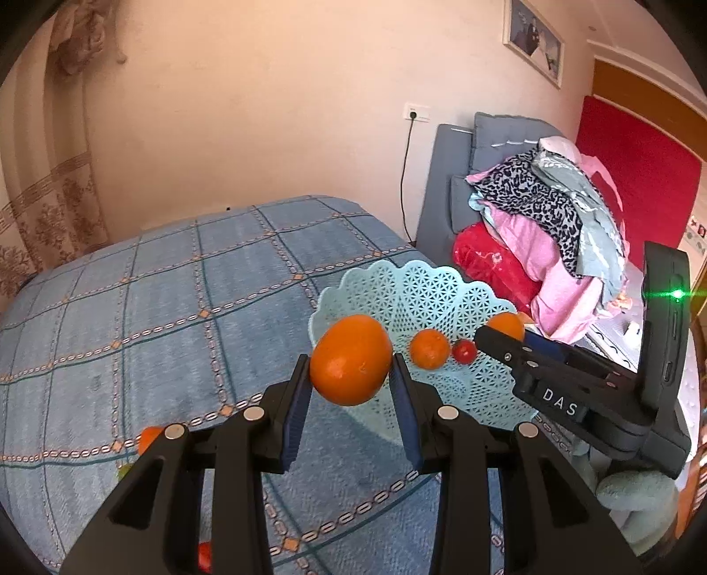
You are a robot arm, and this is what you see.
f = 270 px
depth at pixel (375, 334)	4.4 inches
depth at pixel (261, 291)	12.7 inches
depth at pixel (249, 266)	14.1 inches
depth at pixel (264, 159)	39.8 inches
